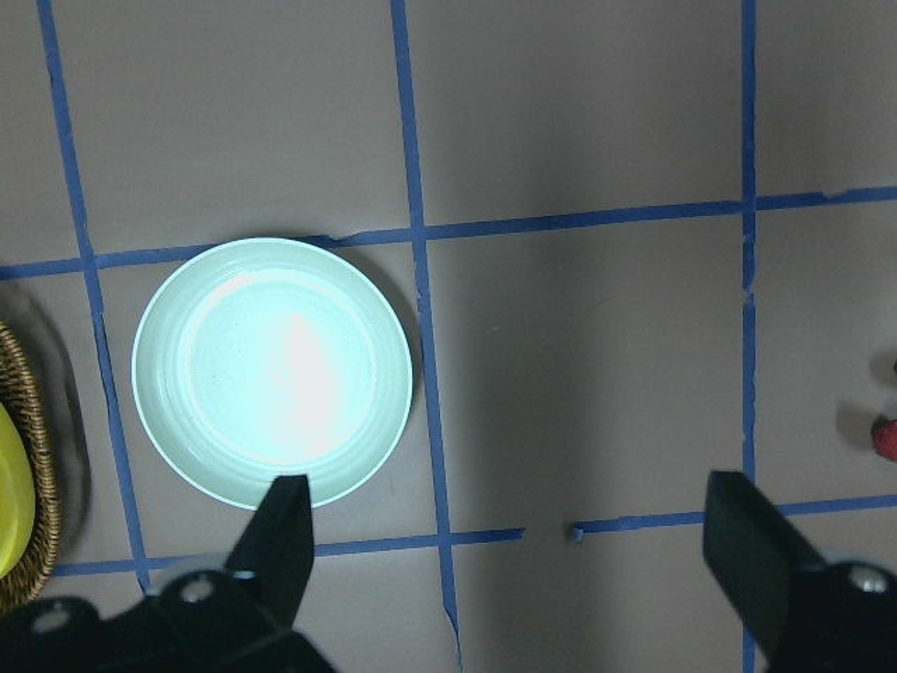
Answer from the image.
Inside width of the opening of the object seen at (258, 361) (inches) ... 7.3 inches
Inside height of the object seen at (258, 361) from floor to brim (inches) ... 0.7 inches
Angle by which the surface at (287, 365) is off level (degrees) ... 0 deg
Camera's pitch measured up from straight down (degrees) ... 10 deg
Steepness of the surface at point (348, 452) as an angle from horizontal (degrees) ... 25 deg
